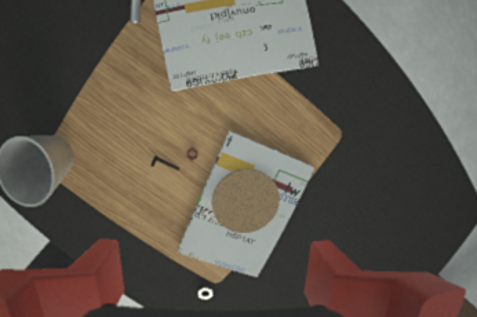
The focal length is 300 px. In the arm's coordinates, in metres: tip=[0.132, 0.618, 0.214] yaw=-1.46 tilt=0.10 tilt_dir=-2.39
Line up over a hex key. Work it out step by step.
Hex key: at (163, 161)
Going straight down, the gripper lands at: (201, 137)
Offset right in the picture ≈ -0.046 m
Offset up in the picture ≈ -0.028 m
Picture right, in the arm's axes = (cos(yaw), sin(yaw)) = (cos(-1.46), sin(-1.46)) = (0.111, -0.994)
Picture up, in the arm's axes = (-sin(yaw), cos(yaw)) = (0.994, 0.111)
Move = offset right · picture right + offset up · picture up = -0.046 · (0.111, -0.994) + (-0.028) · (0.994, 0.111) = (-0.033, 0.043) m
Goal = tip + move = (0.132, 0.618) + (-0.033, 0.043) = (0.099, 0.661) m
Distance to move = √((-0.033)² + 0.043²) = 0.054 m
Already lined up (within 0.02 m)? 0.054 ≥ 0.02, so no
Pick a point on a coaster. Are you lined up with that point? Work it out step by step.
Coaster: at (246, 200)
Going straight down, the gripper lands at: (201, 137)
Offset right in the picture ≈ 0.054 m
Offset up in the picture ≈ -0.075 m
Picture right, in the arm's axes = (cos(yaw), sin(yaw)) = (cos(-1.46), sin(-1.46)) = (0.111, -0.994)
Picture up, in the arm's axes = (-sin(yaw), cos(yaw)) = (0.994, 0.111)
Move = offset right · picture right + offset up · picture up = 0.054 · (0.111, -0.994) + (-0.075) · (0.994, 0.111) = (-0.069, -0.062) m
Goal = tip + move = (0.132, 0.618) + (-0.069, -0.062) = (0.063, 0.556) m
Distance to move = √((-0.069)² + (-0.062)²) = 0.093 m
Lined up (within 0.02 m)? 0.093 ≥ 0.02, so no
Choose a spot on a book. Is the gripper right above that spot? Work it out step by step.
Book: at (254, 244)
Going straight down, the gripper lands at: (201, 137)
Offset right in the picture ≈ 0.069 m
Offset up in the picture ≈ -0.140 m
Picture right, in the arm's axes = (cos(yaw), sin(yaw)) = (cos(-1.46), sin(-1.46)) = (0.111, -0.994)
Picture up, in the arm's axes = (-sin(yaw), cos(yaw)) = (0.994, 0.111)
Move = offset right · picture right + offset up · picture up = 0.069 · (0.111, -0.994) + (-0.140) · (0.994, 0.111) = (-0.132, -0.084) m
Goal = tip + move = (0.132, 0.618) + (-0.132, -0.084) = (0.000, 0.534) m
Distance to move = √((-0.132)² + (-0.084)²) = 0.156 m
Lined up (within 0.02 m)? 0.156 ≥ 0.02, so no
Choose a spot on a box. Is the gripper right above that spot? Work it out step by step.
Box: at (233, 24)
Going straight down, the gripper lands at: (201, 137)
Offset right in the picture ≈ 0.032 m
Offset up in the picture ≈ 0.125 m
Picture right, in the arm's axes = (cos(yaw), sin(yaw)) = (cos(-1.46), sin(-1.46)) = (0.111, -0.994)
Picture up, in the arm's axes = (-sin(yaw), cos(yaw)) = (0.994, 0.111)
Move = offset right · picture right + offset up · picture up = 0.032 · (0.111, -0.994) + 0.125 · (0.994, 0.111) = (0.128, -0.018) m
Goal = tip + move = (0.132, 0.618) + (0.128, -0.018) = (0.260, 0.600) m
Distance to move = √(0.128² + (-0.018)²) = 0.129 m
Lined up (within 0.02 m)? 0.129 ≥ 0.02, so no
